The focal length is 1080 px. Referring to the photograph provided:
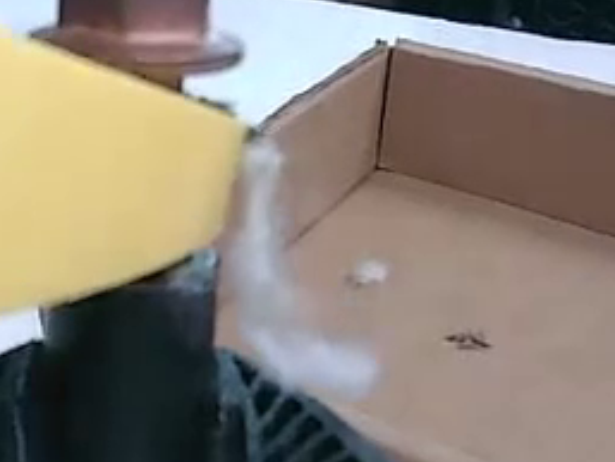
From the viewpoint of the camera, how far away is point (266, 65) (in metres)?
0.429

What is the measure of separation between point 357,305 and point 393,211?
43 millimetres

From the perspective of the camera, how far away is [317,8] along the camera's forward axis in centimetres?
48.3

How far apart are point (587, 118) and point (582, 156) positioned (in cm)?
1.1

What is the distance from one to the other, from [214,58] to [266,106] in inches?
11.29

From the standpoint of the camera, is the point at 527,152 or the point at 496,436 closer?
the point at 496,436

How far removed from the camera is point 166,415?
0.389 feet

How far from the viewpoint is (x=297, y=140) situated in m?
0.280

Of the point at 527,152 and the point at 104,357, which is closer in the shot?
the point at 104,357

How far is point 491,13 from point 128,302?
682mm

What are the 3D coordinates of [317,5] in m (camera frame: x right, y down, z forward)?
(0.004, -0.100, 0.483)

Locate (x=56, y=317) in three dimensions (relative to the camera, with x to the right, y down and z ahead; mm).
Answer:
(-28, 10, 118)

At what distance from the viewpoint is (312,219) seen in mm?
302

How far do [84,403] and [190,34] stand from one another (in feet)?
0.137

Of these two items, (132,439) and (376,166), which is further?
(376,166)

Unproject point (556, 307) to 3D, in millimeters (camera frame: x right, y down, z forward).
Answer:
(61, 19, 277)

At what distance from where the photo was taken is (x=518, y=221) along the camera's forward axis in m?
0.308

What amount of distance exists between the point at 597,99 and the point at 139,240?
0.659 feet

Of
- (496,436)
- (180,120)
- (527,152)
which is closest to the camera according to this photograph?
(180,120)

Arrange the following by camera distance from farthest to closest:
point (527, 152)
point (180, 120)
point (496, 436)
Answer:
point (527, 152) > point (496, 436) > point (180, 120)

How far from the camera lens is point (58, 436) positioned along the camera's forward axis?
0.393 ft

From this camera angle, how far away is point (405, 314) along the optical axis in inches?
10.82

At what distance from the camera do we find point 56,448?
0.120m
